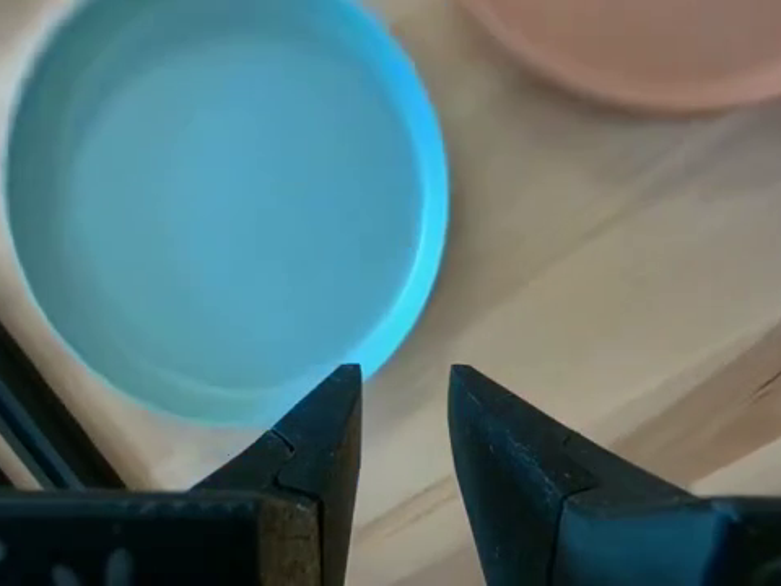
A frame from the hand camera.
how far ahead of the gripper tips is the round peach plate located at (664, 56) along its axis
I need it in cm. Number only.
11.4
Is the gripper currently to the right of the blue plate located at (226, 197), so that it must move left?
yes
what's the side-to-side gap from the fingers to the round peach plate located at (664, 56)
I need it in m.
right by 0.100
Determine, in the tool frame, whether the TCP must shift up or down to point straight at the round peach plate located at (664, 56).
up
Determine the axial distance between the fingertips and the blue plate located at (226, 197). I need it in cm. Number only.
13.0
